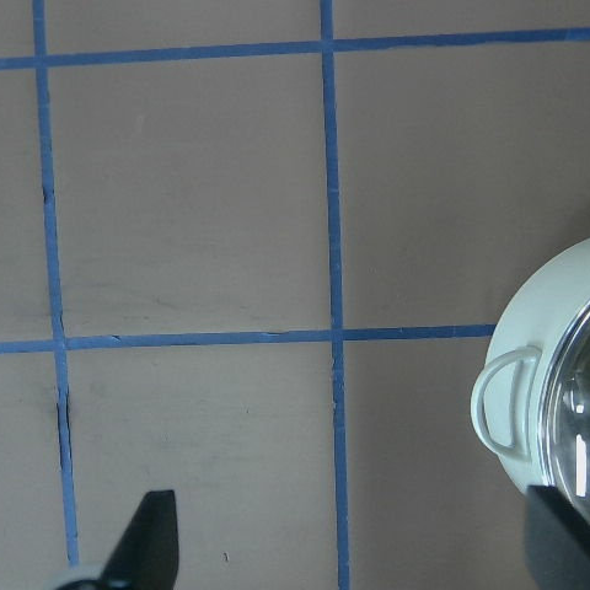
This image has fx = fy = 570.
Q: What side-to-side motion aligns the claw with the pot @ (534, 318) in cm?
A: right by 14.5 cm
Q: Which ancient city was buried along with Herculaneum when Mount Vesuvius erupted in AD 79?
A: Pompeii was buried along with Herculaneum in that eruption.
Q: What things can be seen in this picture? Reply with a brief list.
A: Pot with a lid, surface with a grid of lines, dark gripper fingers
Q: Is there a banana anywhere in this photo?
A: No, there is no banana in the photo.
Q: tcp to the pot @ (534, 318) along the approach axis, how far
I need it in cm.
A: ~22.9 cm
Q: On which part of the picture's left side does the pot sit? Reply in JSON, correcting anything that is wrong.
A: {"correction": "The pot is not on the left side; it is at the right edge of the picture."}
